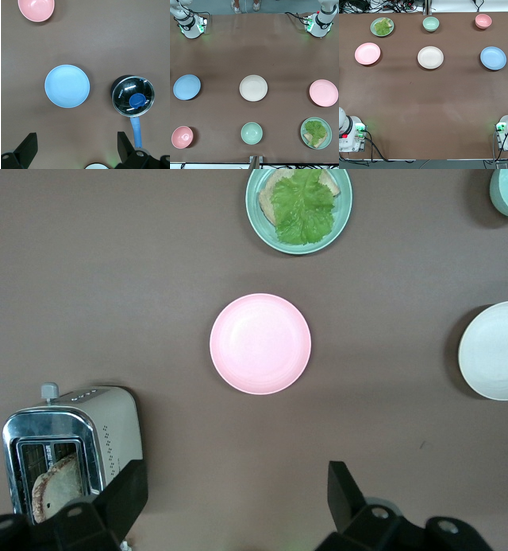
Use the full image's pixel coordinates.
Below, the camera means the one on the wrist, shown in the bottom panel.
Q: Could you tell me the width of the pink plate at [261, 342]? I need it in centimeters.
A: roughly 20.3 centimetres
